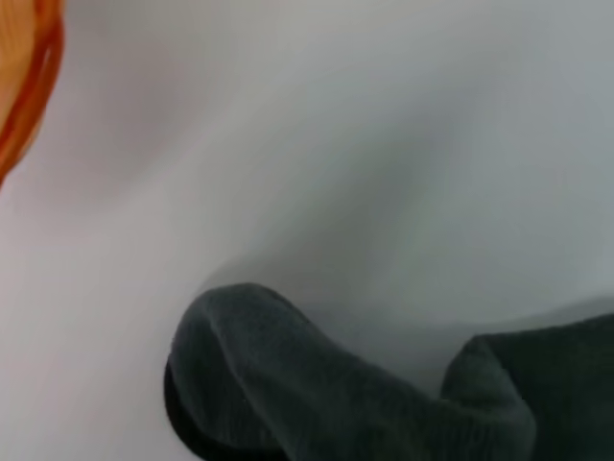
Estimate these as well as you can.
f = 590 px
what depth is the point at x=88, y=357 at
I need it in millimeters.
219 millimeters.

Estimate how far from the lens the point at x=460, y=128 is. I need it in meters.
0.224 meters.

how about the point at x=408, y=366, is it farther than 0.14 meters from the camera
Yes.

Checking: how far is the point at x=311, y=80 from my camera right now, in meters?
0.222 meters.

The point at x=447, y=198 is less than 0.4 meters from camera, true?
Yes.

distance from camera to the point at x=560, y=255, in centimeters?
22.4 centimeters.

